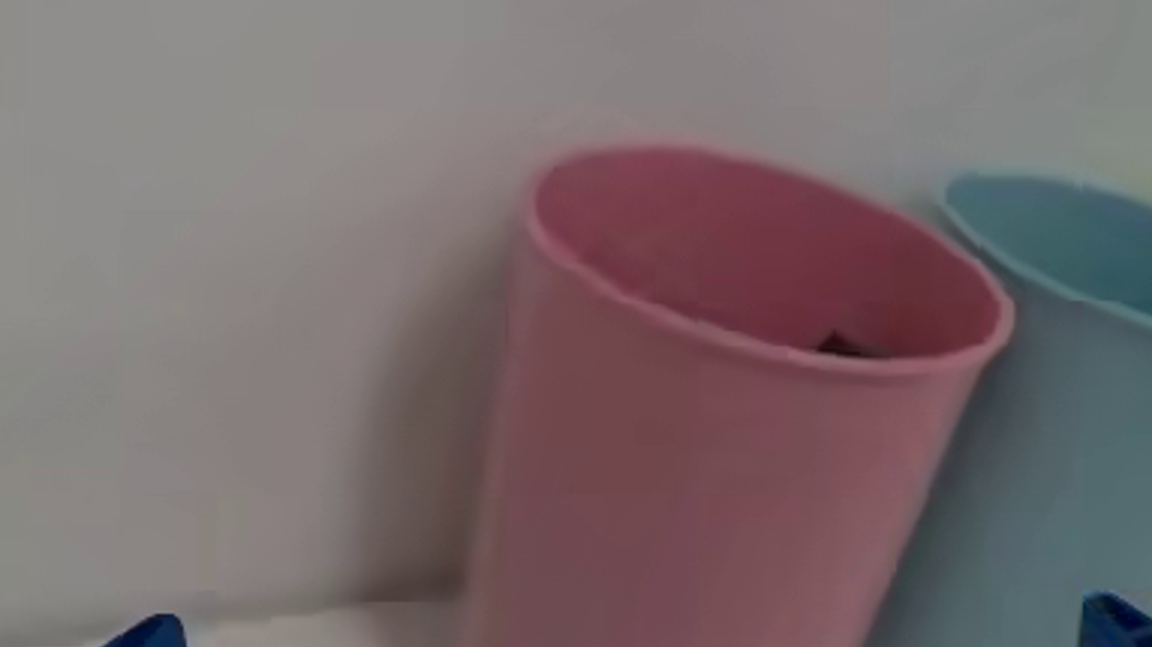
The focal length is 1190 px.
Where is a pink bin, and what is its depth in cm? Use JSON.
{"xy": [678, 546], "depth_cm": 35.3}
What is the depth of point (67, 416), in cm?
41.8
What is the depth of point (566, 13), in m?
0.422
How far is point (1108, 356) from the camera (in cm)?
41.2
